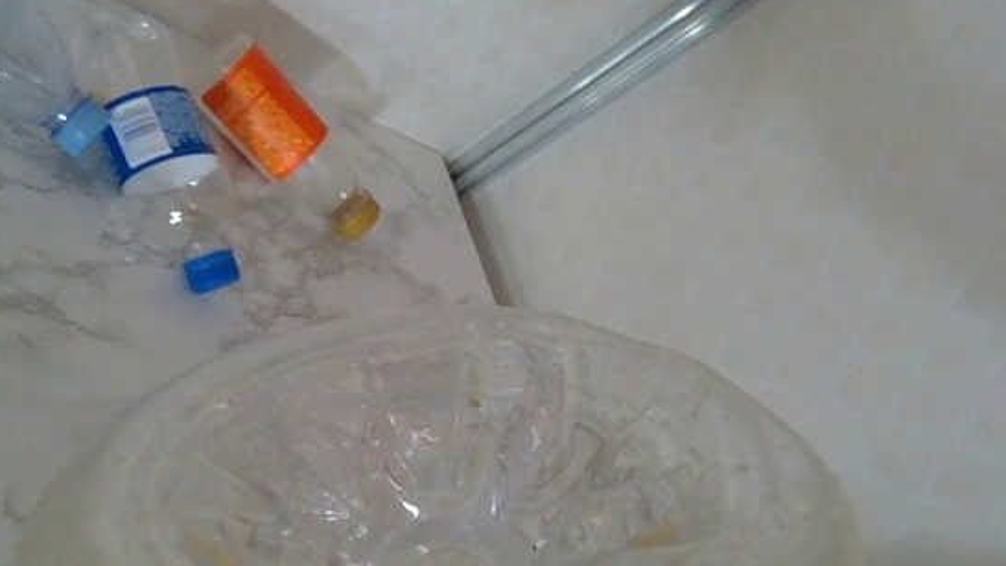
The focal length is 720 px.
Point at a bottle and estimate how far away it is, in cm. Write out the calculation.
Location: (247, 98)
Edge pixels: (213, 59), (364, 233)
Size in pixels = √((364 − 213)² + (233 − 59)²) = 230 px
Physical size ≈ 15.8 cm
Distance = focal length × physical size ÷ size in pixels = 720 × 15.8 ÷ 230 = 49.5 cm
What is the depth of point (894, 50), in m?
0.598
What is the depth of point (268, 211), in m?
0.522
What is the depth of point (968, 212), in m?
0.567
